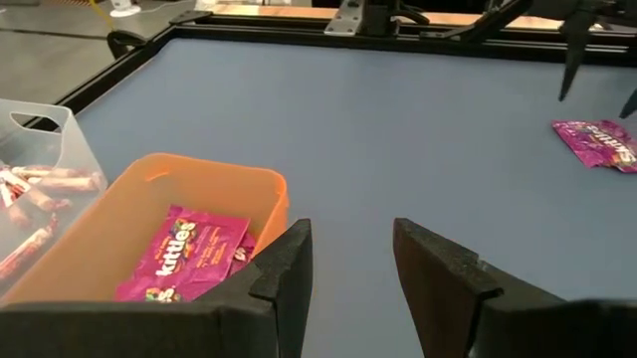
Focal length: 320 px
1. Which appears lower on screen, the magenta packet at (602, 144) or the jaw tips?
The jaw tips.
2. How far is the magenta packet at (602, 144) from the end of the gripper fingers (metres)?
Roughly 0.363 metres.
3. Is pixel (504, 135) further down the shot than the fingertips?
Nope.
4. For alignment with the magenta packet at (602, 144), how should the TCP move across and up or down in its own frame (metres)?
Right by 0.281 metres / down by 0.021 metres.
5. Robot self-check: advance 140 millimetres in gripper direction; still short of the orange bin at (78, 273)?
Nope.
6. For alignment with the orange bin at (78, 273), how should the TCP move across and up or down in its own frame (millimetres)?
Left by 170 millimetres / down by 73 millimetres.
